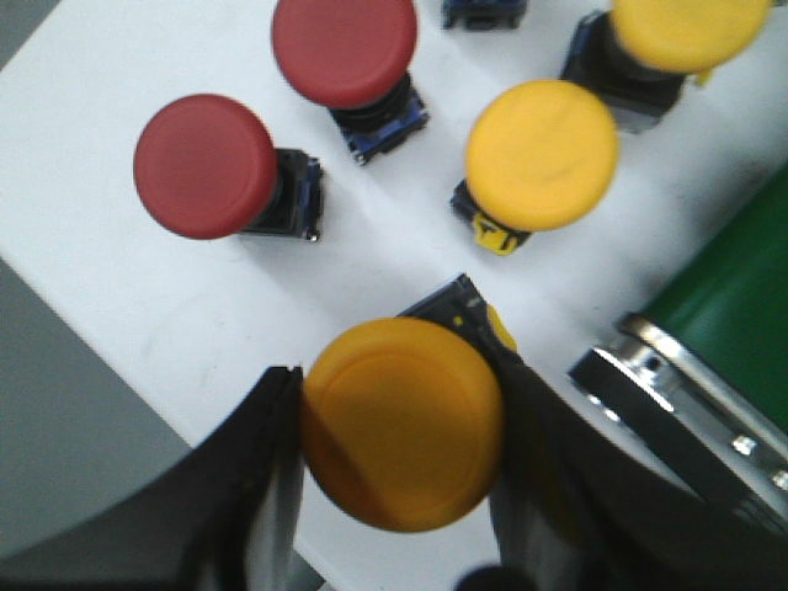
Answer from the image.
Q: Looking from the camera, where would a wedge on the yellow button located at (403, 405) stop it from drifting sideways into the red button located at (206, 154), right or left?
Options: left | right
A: left
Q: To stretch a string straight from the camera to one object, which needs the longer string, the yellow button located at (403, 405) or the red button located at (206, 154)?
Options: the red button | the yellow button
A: the red button
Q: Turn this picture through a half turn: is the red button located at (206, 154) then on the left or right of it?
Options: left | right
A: right
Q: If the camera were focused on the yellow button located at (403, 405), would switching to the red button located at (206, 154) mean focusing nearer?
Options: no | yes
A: no
